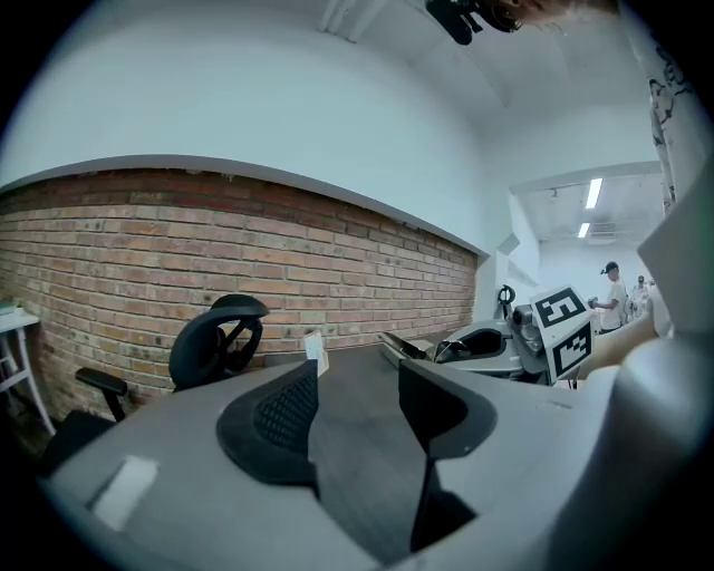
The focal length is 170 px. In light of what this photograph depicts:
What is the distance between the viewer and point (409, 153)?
76.0cm

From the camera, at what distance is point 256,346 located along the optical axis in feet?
1.109

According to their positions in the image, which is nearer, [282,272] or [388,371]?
[388,371]

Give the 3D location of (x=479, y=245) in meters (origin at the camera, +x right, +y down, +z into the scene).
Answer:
(0.973, -0.296, 1.172)

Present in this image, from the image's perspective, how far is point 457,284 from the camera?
1.249m

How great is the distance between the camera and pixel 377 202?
0.680 metres

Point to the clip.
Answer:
(404, 346)

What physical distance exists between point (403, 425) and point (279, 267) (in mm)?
639

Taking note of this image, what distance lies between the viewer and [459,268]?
1.253 metres

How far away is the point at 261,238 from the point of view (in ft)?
1.890

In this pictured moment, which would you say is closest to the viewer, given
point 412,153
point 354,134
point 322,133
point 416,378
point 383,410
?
point 416,378

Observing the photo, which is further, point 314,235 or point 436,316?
point 436,316

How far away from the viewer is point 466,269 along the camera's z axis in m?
1.325

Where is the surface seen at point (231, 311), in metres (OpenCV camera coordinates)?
(-0.183, 0.042, 0.208)

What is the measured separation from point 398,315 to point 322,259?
52.5 centimetres

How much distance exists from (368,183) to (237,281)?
644 millimetres

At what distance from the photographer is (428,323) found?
1073 millimetres

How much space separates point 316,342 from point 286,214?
0.502 metres
